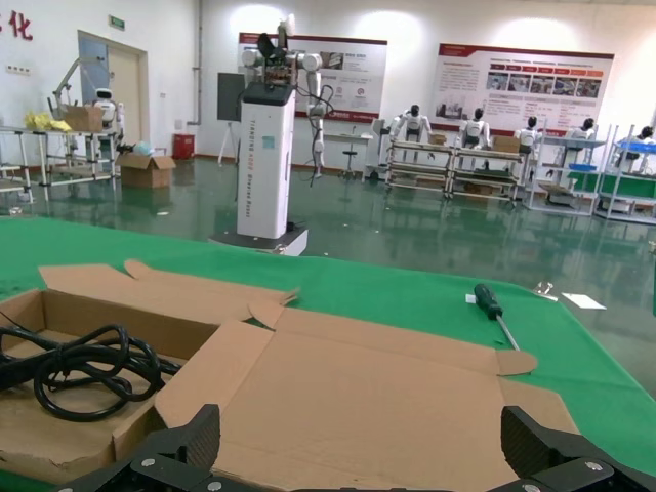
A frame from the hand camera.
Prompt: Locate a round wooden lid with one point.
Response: Not in frame

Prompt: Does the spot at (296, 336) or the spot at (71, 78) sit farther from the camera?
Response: spot at (71, 78)

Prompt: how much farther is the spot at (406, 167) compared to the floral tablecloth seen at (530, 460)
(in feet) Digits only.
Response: Not in frame

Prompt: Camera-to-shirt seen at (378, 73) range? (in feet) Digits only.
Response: Not visible

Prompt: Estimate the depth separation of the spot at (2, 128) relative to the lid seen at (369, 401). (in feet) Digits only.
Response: 12.0

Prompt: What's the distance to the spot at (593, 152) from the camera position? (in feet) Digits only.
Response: 18.3

